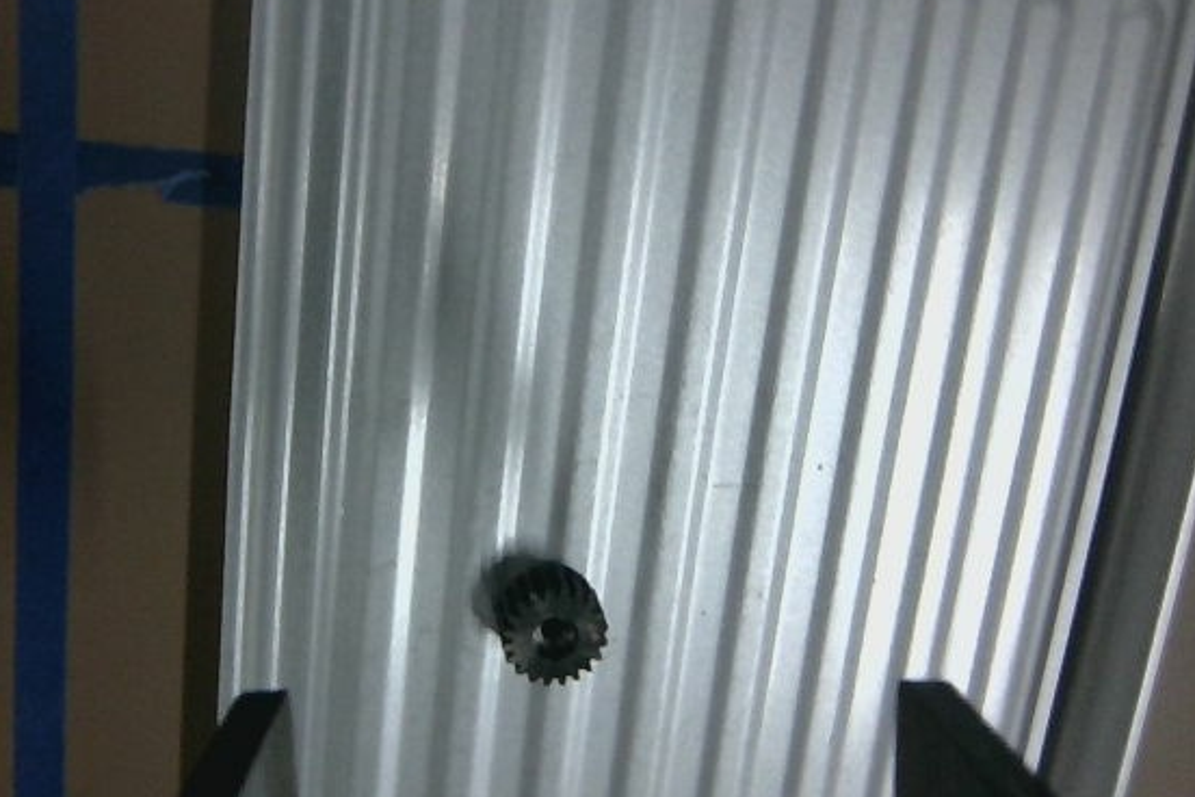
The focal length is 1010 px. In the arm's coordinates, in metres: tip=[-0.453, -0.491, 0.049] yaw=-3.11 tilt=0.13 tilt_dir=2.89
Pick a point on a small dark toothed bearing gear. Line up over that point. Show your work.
Small dark toothed bearing gear: at (548, 618)
Spot straight below the gripper: (547, 607)
Error right in the image ~ 0.000 m
Error up in the image ~ -0.002 m
Image right, in the arm's axes = (cos(yaw), sin(yaw)) = (cos(-3.11), sin(-3.11)) = (-1.000, -0.032)
Image up, in the arm's axes = (-sin(yaw), cos(yaw)) = (0.032, -1.000)
Move = error right * image right + error up * image up = 0.000 * (-1.000, -0.032) + (-0.002) * (0.032, -1.000) = (0.000, 0.002) m
Target = tip + move = (-0.453, -0.491) + (0.000, 0.002) = (-0.453, -0.489) m
Distance to move = sqrt(0.000**2 + 0.002**2) = 0.002 m
Lined up already (within 0.02 m)? 0.002 < 0.02, so yes
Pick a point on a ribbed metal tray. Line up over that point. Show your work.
Ribbed metal tray: at (708, 178)
Spot straight below the gripper: (547, 607)
Error right in the image ~ 0.034 m
Error up in the image ~ 0.084 m
Image right, in the arm's axes = (cos(yaw), sin(yaw)) = (cos(-3.11), sin(-3.11)) = (-1.000, -0.032)
Image up, in the arm's axes = (-sin(yaw), cos(yaw)) = (0.032, -1.000)
Move = error right * image right + error up * image up = 0.034 * (-1.000, -0.032) + 0.084 * (0.032, -1.000) = (-0.031, -0.085) m
Target = tip + move = (-0.453, -0.491) + (-0.031, -0.085) = (-0.484, -0.576) m
Distance to move = sqrt((-0.031)**2 + (-0.085)**2) = 0.090 m
Lined up already (within 0.02 m)? 0.090 >= 0.02, so no
